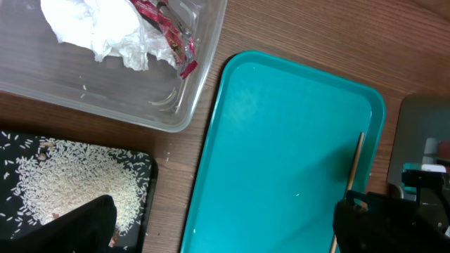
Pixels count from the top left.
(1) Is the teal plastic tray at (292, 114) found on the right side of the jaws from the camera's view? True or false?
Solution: true
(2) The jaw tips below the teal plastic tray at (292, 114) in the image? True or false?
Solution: true
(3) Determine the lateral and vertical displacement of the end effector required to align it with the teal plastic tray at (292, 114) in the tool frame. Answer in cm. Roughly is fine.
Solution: right 11 cm and down 8 cm
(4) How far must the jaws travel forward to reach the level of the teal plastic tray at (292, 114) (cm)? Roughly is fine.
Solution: 28 cm
